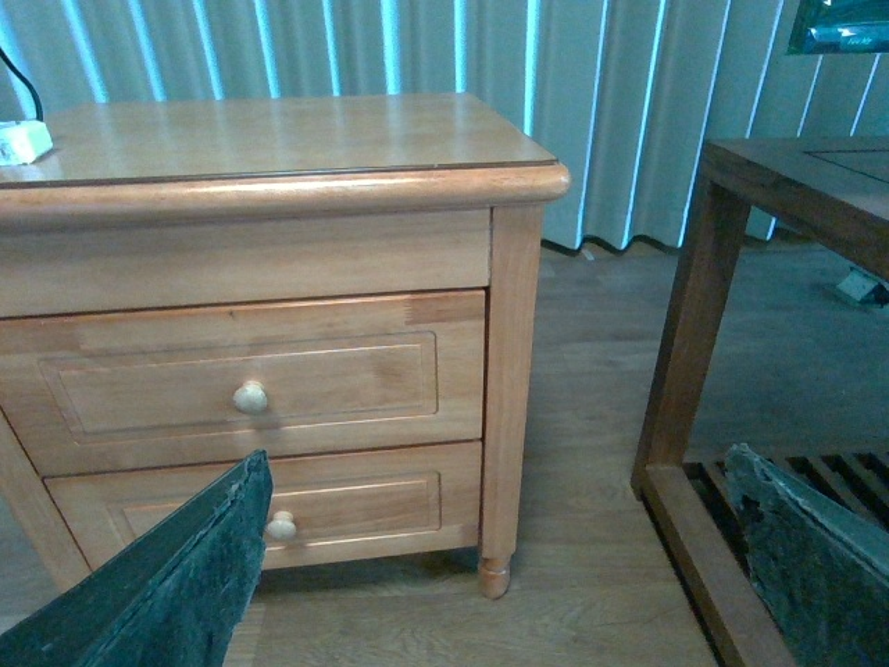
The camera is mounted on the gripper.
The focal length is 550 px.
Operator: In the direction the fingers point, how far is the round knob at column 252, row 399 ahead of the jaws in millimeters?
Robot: 264
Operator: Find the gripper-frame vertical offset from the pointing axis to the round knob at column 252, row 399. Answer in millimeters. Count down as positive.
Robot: 180
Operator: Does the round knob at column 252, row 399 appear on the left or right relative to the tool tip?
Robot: left
